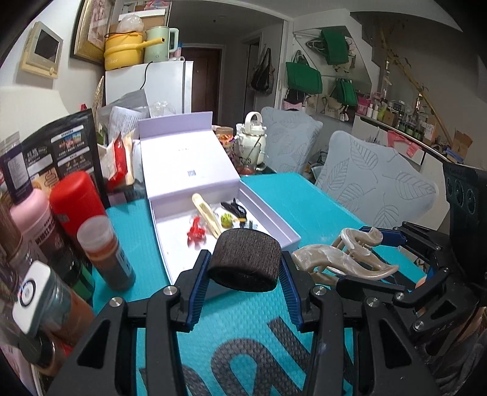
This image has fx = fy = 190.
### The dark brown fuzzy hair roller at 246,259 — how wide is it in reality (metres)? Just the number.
0.037

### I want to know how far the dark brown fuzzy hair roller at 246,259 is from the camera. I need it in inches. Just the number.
3.6

